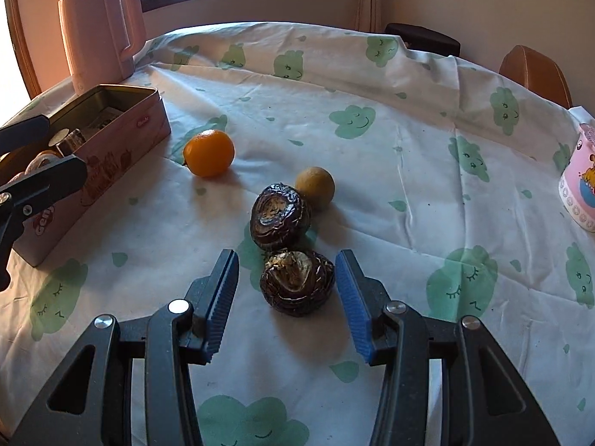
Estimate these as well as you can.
Moving the dark fruit seen at (x=297, y=280) so it sits at the cloth seen at (x=445, y=160): farther from the camera, or closer to the camera?
Farther.
Someone wants to drag the dark fruit seen at (x=297, y=280) to the cloth seen at (x=445, y=160). Do they drag it right or left in the picture?
Right.
Does the dark fruit seen at (x=297, y=280) exceed the width that fits between gripper fingers opened to 2 centimetres?
Yes.
On the screen, which way vertically is the dark fruit seen at (x=297, y=280) from the cloth seen at (x=445, y=160)? Up or down?
Down.
